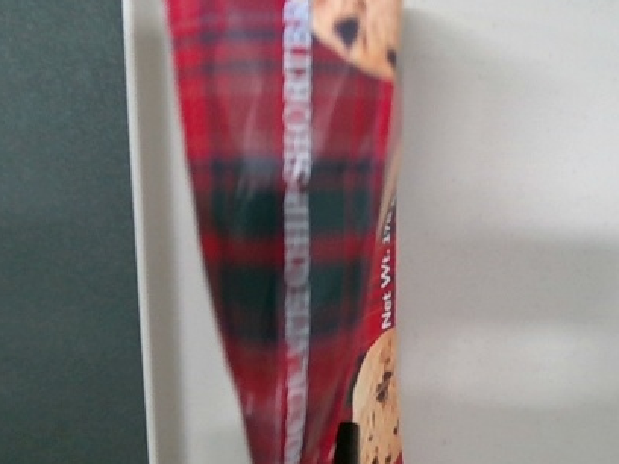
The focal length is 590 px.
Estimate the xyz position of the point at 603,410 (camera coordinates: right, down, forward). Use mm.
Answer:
(107, 65, 204)

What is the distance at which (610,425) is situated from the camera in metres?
0.204

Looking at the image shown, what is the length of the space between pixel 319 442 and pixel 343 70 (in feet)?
0.215

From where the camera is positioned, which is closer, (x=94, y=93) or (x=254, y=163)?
(x=254, y=163)

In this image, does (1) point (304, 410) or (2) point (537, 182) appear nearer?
(1) point (304, 410)

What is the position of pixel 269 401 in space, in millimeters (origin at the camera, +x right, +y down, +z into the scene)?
(-7, 29, 100)

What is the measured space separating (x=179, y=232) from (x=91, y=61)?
0.061 metres

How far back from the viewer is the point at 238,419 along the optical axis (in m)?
0.209

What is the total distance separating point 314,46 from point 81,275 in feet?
0.474

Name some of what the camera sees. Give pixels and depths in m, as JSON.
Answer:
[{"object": "box", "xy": [310, 176], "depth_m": 0.094}]

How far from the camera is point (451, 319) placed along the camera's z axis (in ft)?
0.664

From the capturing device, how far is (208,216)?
9.7 cm

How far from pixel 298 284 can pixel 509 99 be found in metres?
0.129

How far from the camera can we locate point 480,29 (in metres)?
0.190

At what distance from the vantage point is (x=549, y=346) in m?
0.202

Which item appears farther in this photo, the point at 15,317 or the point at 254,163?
the point at 15,317

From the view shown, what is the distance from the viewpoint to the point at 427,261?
0.200 metres

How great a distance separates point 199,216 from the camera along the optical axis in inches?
3.90
